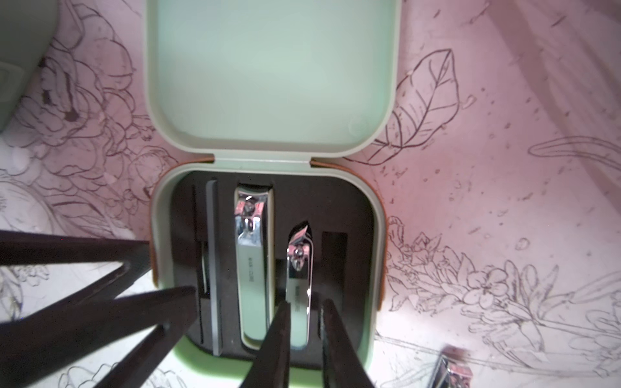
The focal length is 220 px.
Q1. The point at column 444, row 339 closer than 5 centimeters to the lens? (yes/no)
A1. no

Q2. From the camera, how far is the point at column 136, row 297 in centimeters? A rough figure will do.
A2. 8 centimeters

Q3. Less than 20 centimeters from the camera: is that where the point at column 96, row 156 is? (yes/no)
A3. yes

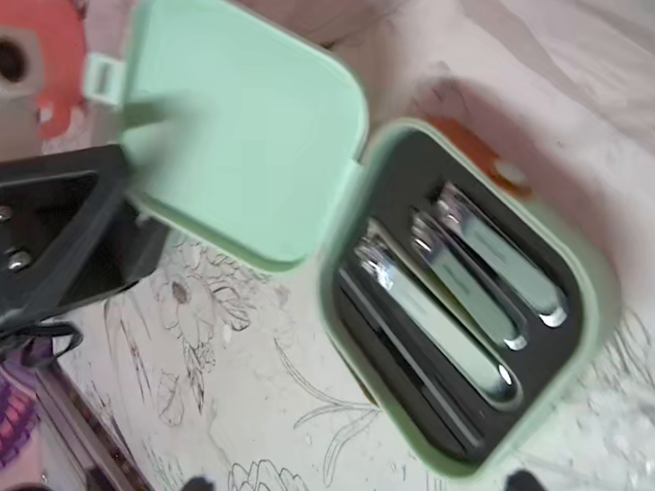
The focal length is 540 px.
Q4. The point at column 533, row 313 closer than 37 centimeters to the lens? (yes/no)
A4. yes

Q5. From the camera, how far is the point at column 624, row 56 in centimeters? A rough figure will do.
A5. 16 centimeters

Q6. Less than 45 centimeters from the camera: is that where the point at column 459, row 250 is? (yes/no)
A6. yes

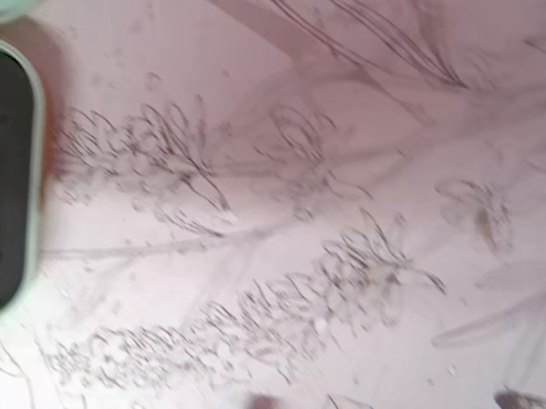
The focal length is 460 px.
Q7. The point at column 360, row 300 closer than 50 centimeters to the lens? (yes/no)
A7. yes

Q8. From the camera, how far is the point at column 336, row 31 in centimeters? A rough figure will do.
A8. 21 centimeters

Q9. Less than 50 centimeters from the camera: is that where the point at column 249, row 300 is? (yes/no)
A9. yes

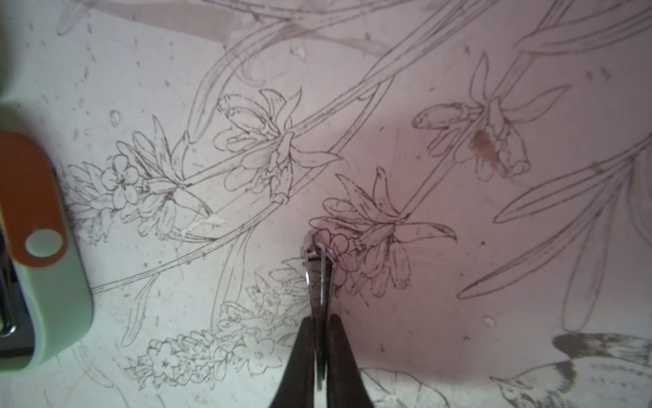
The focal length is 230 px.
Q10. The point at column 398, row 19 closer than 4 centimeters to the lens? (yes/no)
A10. no

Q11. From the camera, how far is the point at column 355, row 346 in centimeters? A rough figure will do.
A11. 10 centimeters

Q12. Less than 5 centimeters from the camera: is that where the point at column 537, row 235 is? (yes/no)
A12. no

